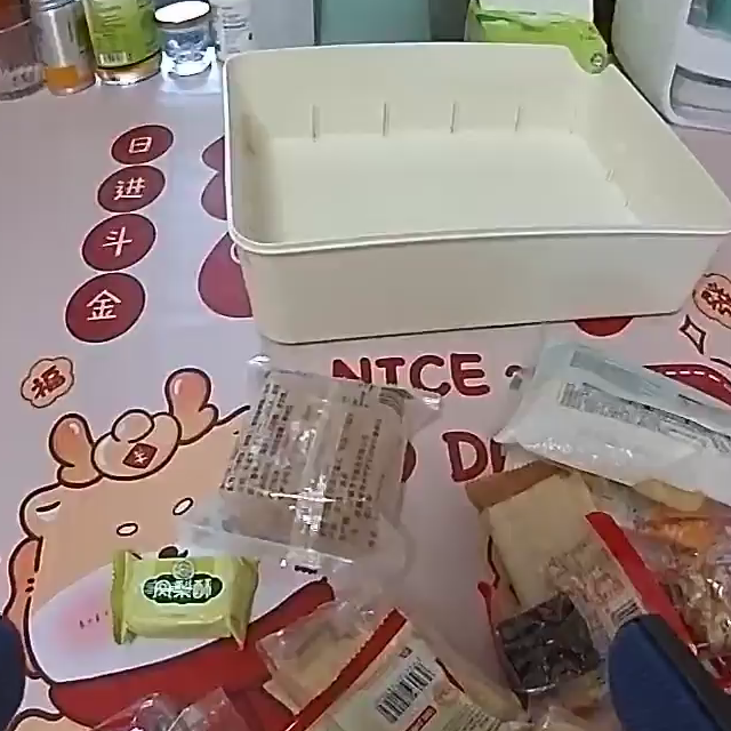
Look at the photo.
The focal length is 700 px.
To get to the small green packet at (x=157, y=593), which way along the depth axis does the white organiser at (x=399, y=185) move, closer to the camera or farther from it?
closer
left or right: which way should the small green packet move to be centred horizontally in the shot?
right
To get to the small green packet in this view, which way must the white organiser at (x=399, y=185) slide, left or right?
left
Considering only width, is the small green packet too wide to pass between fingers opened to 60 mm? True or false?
false
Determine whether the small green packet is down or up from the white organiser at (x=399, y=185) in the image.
down
